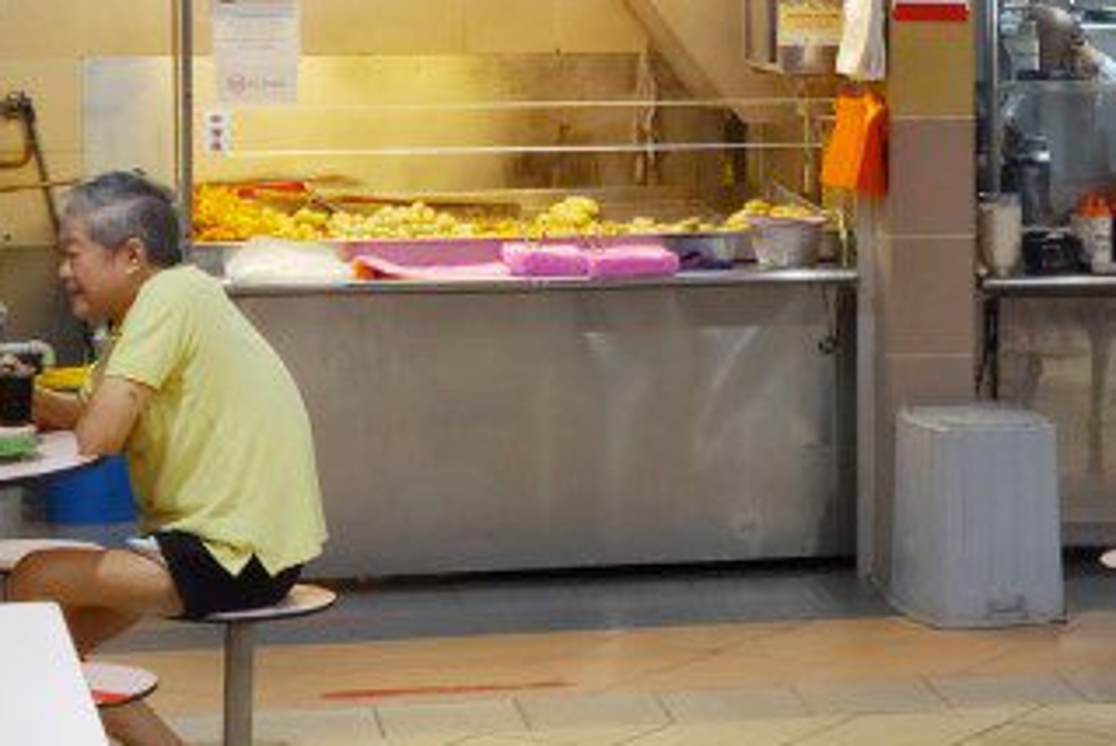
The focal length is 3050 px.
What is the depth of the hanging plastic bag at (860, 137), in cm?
927.3
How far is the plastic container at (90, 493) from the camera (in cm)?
1037.5
